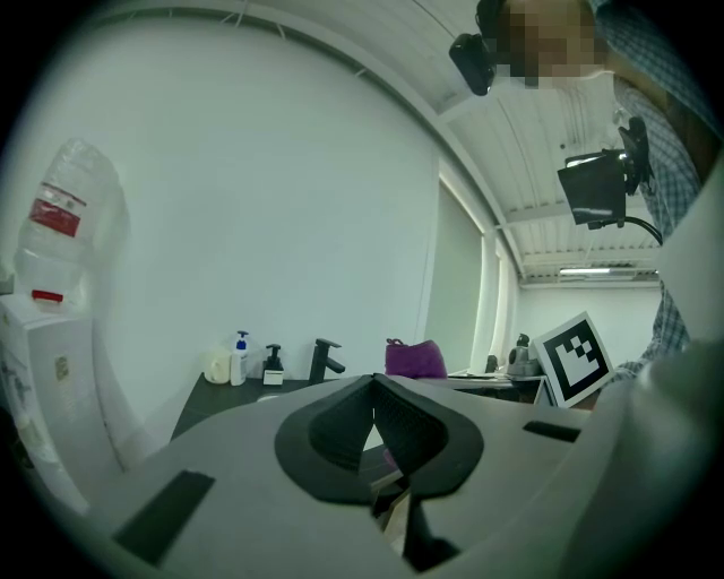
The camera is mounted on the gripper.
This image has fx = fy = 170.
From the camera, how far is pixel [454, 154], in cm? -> 147 cm
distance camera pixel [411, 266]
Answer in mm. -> 1072 mm
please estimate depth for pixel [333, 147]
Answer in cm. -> 73 cm
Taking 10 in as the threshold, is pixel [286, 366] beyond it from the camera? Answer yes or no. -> yes
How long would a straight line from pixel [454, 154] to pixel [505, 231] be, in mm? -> 1672 mm
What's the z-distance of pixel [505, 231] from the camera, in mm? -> 2306 mm
